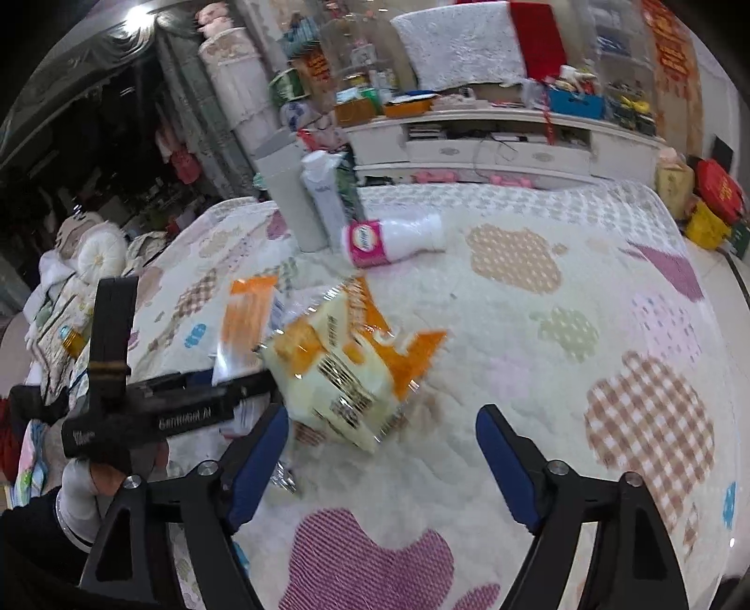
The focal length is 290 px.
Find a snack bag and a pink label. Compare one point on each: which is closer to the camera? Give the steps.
Snack bag: at (345, 373), depth ≈ 16.1 cm
Pink label: at (365, 238), depth ≈ 28.3 cm
Depths: 16.1 < 28.3
Closer to the camera: snack bag
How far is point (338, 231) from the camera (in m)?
0.329
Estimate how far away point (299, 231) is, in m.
0.362
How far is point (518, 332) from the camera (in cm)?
20.5
